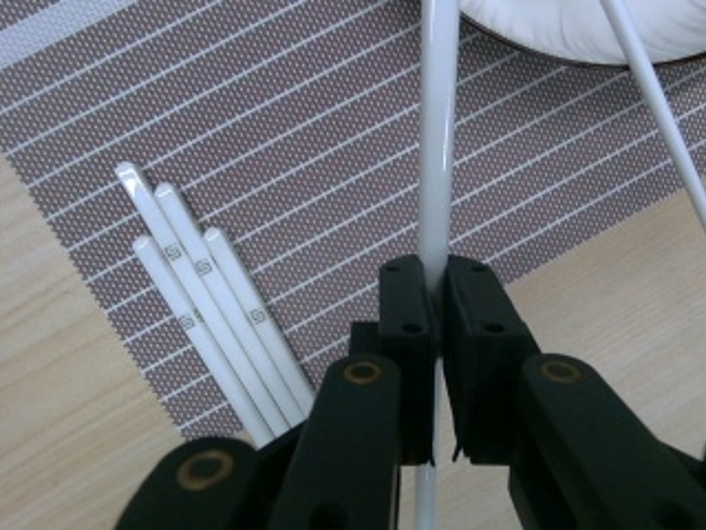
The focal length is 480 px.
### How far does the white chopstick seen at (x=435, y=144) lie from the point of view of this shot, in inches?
3.5 inches

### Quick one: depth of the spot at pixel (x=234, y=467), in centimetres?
5.7 centimetres

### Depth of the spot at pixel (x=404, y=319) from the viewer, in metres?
0.082 metres

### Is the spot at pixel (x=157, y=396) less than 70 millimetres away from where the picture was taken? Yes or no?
No

